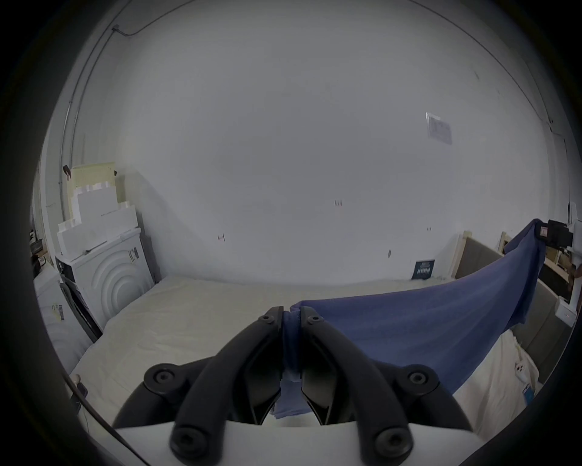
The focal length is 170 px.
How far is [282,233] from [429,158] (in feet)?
3.164

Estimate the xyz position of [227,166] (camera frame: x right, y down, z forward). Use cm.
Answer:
(-33.4, -35.2, 81.9)

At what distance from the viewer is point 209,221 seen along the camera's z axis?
918mm

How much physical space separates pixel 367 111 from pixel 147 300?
1.527 meters

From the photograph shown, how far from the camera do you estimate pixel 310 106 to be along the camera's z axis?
701 mm

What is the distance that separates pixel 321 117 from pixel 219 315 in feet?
3.451

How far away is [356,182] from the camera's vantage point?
802mm

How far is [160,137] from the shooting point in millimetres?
776

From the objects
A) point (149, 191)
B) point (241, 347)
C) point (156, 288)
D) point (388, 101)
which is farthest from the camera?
point (149, 191)

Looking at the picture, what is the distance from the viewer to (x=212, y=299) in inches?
30.58

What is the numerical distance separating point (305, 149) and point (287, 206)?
30.1 cm

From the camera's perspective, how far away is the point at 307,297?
0.838 m

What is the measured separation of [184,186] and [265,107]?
2.077ft

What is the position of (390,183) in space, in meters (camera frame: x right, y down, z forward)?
(0.519, -0.266, 0.786)

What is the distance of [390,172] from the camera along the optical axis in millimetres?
769

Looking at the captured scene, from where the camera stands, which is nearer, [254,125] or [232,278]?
[254,125]

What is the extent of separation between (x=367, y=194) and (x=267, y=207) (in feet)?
1.716

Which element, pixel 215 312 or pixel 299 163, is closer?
pixel 215 312

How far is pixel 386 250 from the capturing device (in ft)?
2.937

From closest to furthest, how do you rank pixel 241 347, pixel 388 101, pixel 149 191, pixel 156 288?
1. pixel 241 347
2. pixel 388 101
3. pixel 156 288
4. pixel 149 191

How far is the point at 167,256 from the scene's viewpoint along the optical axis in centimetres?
102.1

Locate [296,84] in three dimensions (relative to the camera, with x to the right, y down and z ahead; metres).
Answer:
(0.023, -0.763, 0.664)
